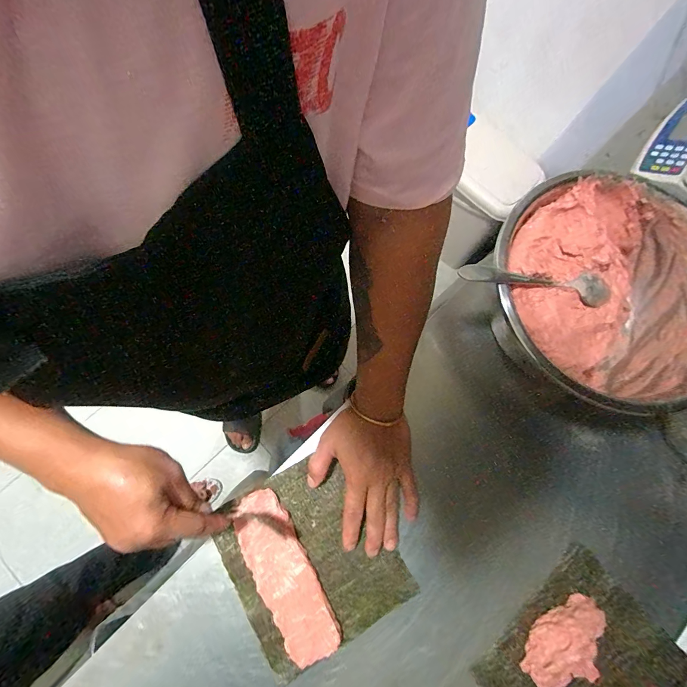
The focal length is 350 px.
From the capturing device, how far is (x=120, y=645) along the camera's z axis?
39.3 cm

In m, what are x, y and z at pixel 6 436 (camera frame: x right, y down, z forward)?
(-0.279, 0.077, 0.291)

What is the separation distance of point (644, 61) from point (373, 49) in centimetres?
93.7

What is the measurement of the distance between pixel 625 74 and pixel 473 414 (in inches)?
33.77

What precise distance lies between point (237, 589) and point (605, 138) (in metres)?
1.182

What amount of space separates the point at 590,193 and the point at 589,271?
96 millimetres

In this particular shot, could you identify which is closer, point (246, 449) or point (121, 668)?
point (121, 668)

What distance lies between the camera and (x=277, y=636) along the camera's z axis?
15.62 inches

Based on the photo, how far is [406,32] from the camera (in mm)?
164

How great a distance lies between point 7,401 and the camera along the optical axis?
291mm

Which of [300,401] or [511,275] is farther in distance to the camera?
[300,401]

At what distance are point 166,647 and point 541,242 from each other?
0.629 metres

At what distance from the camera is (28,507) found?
115.6 cm

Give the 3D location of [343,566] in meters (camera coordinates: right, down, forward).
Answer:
(0.000, 0.267, 0.421)

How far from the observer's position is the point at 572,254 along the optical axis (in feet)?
1.349

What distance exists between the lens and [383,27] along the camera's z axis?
0.158 m

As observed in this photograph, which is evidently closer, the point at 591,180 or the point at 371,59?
the point at 371,59

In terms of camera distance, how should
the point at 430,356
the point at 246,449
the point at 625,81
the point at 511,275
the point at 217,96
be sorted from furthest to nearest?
the point at 246,449 > the point at 625,81 > the point at 430,356 > the point at 511,275 > the point at 217,96

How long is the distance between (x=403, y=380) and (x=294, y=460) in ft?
0.571

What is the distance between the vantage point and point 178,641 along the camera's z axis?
397 millimetres

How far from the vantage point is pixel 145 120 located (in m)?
0.143

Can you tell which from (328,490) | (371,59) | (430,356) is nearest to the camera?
(371,59)

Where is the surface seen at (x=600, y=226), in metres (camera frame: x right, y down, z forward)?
(0.298, -0.135, 0.407)
